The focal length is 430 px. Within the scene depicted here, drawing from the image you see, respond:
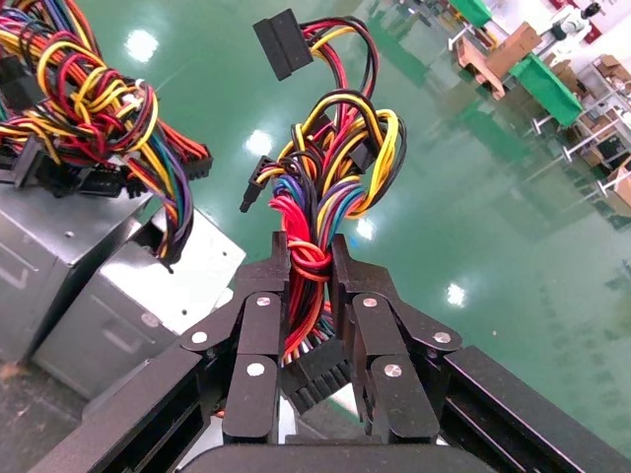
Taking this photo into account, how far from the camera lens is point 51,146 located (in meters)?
0.208

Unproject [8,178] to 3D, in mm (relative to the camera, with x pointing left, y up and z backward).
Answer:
(163, 31, -215)

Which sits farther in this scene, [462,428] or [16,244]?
[16,244]

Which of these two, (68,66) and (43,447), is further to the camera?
(43,447)

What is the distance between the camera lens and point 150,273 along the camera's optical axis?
260 mm

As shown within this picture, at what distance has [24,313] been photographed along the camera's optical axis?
0.251 m

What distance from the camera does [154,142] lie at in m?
0.226

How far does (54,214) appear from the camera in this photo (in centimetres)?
22.4

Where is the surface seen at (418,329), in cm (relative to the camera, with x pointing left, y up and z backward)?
(-2.4, -2.2, -10.4)

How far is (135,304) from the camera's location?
24.5 centimetres

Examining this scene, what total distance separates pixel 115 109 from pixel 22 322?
15.5 cm

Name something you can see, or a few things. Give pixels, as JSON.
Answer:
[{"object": "wires", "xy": [310, 245]}]

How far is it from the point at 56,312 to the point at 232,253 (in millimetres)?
122

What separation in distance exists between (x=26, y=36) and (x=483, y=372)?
23.6cm

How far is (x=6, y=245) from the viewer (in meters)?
0.218

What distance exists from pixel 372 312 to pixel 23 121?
0.198 m

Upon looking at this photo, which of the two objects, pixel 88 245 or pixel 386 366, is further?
pixel 88 245

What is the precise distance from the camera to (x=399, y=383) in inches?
3.32
